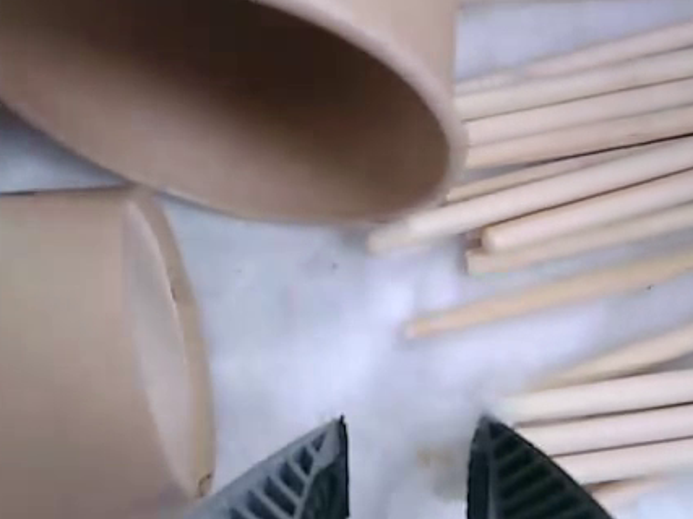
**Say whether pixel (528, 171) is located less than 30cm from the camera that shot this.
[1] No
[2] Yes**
2

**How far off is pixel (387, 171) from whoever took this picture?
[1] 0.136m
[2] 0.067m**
1

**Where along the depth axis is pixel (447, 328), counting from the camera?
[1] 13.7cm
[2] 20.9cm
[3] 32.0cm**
1

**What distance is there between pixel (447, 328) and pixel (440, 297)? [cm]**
0.6cm

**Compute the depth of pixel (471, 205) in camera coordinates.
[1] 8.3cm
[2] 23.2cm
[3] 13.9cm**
3

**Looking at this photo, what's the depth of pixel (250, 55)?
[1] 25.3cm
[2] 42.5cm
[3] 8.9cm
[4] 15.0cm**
4

